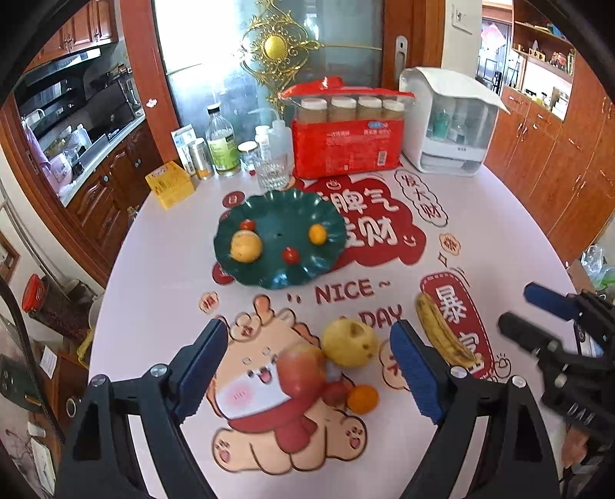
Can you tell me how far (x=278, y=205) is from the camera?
47.4 centimetres

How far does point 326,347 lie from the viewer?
0.895ft

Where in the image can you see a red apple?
(302, 369)

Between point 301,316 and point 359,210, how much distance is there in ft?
0.855

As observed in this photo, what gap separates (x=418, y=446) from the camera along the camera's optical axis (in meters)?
0.214

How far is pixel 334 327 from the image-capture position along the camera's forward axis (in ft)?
0.907

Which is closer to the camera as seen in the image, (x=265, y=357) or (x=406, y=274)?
(x=265, y=357)

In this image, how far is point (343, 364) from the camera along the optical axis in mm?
262

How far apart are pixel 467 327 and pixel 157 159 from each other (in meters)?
2.338

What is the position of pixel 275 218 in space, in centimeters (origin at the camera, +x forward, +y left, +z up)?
(46.1, 6.1, 8.2)

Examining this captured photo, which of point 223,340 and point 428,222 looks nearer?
point 223,340

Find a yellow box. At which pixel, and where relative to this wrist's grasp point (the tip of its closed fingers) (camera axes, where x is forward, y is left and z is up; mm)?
(169, 184), offset (380, 349, 228)

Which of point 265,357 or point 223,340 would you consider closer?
point 223,340

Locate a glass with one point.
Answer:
(271, 175)

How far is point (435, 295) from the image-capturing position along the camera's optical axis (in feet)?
1.153

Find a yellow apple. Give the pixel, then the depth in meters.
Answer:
(350, 344), 0.259 meters

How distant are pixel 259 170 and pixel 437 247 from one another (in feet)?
1.357

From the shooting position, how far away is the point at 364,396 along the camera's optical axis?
24.1 centimetres

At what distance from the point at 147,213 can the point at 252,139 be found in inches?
14.01

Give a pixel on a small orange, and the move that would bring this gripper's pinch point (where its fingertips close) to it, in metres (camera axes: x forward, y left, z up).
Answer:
(317, 234), offset (0.270, -0.020, 0.078)

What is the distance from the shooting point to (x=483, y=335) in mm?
297

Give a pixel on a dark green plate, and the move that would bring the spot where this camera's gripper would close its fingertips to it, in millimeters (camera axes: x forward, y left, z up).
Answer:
(269, 282), offset (229, 56, 0)

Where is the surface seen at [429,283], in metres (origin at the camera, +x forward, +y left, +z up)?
(0.366, -0.212, -0.039)
